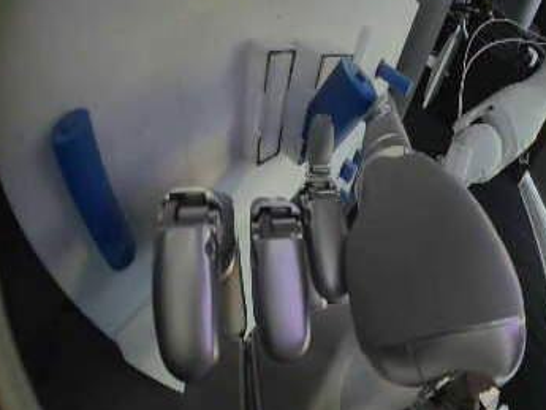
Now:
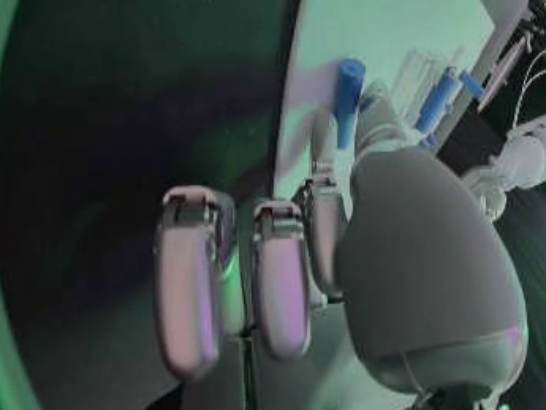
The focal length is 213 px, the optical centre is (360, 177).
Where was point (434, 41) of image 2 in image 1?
[302, 28]
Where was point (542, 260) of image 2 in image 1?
[510, 235]
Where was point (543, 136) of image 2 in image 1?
[494, 120]
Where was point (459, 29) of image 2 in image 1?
[354, 5]
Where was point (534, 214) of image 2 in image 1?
[493, 194]
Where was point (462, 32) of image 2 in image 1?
[362, 10]
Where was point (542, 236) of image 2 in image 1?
[505, 213]
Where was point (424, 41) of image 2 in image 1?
[277, 30]
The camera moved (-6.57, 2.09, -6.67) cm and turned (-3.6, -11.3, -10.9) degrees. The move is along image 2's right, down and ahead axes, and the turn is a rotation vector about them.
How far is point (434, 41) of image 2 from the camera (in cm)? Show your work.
Same point in image 1: (302, 28)
Lens distortion: too large to triangulate
Estimated depth ~ 17.4 cm
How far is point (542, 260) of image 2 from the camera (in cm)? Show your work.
Same point in image 1: (510, 235)
Lens distortion: too large to triangulate
Estimated depth ~ 156.7 cm
